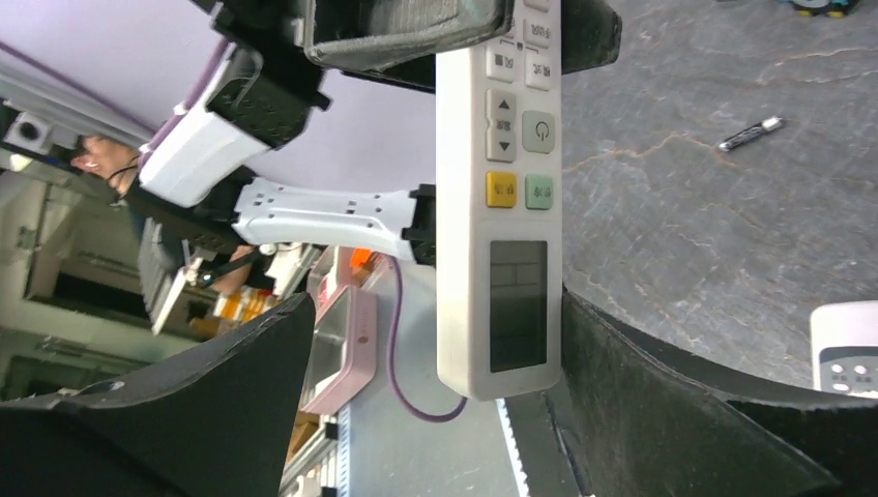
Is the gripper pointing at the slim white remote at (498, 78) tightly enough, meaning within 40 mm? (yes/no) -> No.
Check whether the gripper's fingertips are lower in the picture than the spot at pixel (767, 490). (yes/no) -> No.
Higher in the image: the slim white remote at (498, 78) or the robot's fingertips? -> The slim white remote at (498, 78) is higher in the image.
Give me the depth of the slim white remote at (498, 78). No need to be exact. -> It's roughly 125 mm from the lens.
